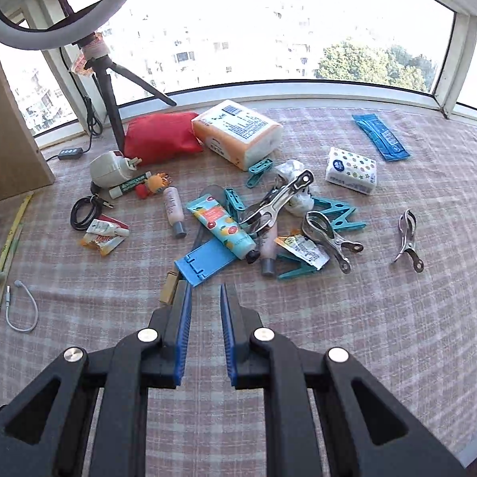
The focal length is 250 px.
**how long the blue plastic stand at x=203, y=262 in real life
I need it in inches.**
2.3 inches

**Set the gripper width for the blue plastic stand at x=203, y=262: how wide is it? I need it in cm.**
3.7 centimetres

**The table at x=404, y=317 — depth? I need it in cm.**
20.6 centimetres

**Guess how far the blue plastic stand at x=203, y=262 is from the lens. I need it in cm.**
27.5 centimetres

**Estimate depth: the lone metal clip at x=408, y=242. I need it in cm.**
24.0 centimetres

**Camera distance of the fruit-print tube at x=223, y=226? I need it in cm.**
28.4 centimetres

